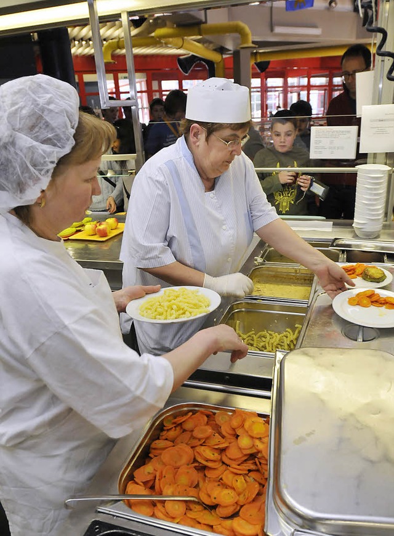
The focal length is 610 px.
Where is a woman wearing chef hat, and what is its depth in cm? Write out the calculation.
Pixel: (205, 213)
Edges: (185, 339), (226, 80)
Apparent span = sqrt((226 - 185)**2 + (339 - 80)**2) = 262 px
Physical span ~ 77.4 cm
Distance from the camera = focal length * physical span / apparent span = 610 * 77.4 / 262 = 180.2 cm
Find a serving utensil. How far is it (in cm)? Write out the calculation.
Pixel: (138, 497)
Edges: (69, 497), (236, 512)
Apparent span = sqrt((236 - 69)**2 + (512 - 497)**2) = 168 px
Physical span ~ 31.3 cm
Distance from the camera = focal length * physical span / apparent span = 610 * 31.3 / 168 = 113.6 cm
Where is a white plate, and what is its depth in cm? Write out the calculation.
Pixel: (140, 300)
Edges: (125, 310), (220, 298)
Apparent span = sqrt((220 - 125)**2 + (310 - 298)**2) = 96 px
Physical span ~ 25.3 cm
Distance from the camera = focal length * physical span / apparent span = 610 * 25.3 / 96 = 160.8 cm
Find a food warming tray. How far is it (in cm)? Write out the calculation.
Pixel: (154, 434)
Edges: (117, 482), (205, 403)
Apparent span = sqrt((205 - 117)**2 + (482 - 403)**2) = 118 px
Physical span ~ 25.2 cm
Distance from the camera = focal length * physical span / apparent span = 610 * 25.2 / 118 = 130.3 cm
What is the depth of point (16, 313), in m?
1.058
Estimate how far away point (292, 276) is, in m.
2.159
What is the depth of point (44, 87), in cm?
109.6
